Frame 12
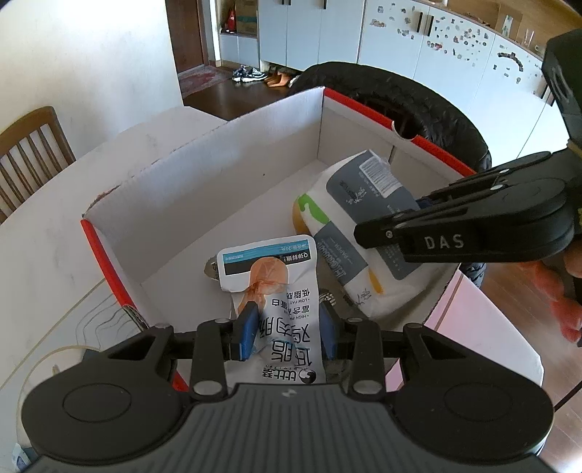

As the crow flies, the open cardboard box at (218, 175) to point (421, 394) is 24 cm.
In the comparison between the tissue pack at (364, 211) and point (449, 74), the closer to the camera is the tissue pack at (364, 211).
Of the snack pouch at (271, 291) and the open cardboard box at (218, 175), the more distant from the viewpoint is the open cardboard box.
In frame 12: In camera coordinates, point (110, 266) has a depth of 14 cm.
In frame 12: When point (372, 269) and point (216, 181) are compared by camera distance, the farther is point (216, 181).
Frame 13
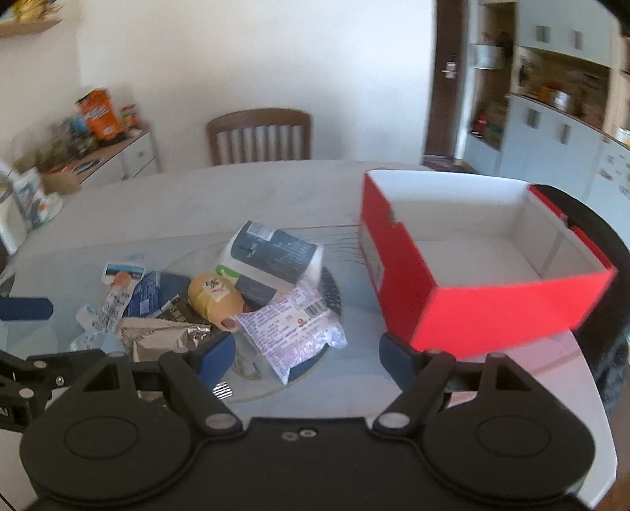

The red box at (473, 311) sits 20 cm from the camera.
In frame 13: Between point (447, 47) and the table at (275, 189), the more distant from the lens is point (447, 47).
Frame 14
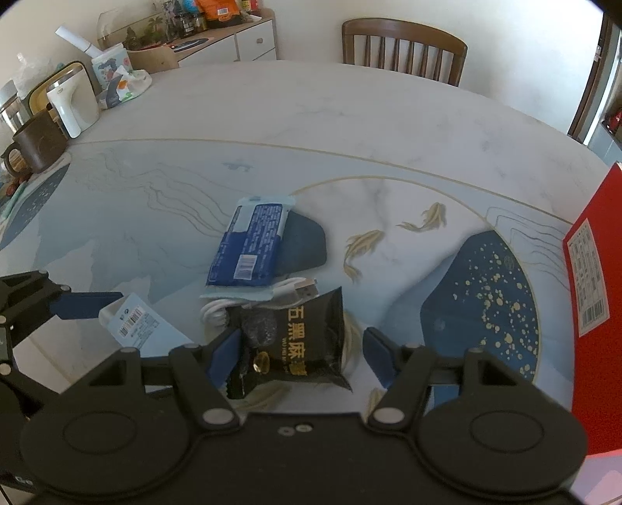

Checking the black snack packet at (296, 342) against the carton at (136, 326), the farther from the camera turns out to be the carton.
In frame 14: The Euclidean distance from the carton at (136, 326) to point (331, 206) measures 17 cm.
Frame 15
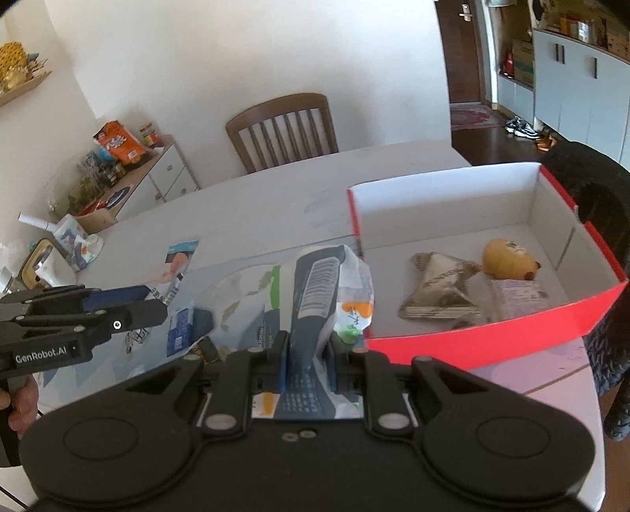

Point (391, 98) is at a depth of 107 cm.
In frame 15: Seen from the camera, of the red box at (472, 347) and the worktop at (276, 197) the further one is the worktop.
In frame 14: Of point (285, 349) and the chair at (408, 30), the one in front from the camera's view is point (285, 349).
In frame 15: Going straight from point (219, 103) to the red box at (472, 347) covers 128 cm.
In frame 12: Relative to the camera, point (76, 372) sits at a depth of 5 cm.
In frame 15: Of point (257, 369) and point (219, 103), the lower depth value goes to point (257, 369).
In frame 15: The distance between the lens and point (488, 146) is 181 cm.
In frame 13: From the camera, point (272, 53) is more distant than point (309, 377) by 69 cm.
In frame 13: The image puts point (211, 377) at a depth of 10 cm.
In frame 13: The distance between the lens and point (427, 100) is 110 cm.
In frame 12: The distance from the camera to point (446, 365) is 6 cm.
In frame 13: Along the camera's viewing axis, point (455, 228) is 40 cm out.
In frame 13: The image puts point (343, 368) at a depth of 26 cm.
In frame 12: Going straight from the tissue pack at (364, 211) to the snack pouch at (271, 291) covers 8 cm.
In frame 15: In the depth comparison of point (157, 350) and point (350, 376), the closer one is point (350, 376).
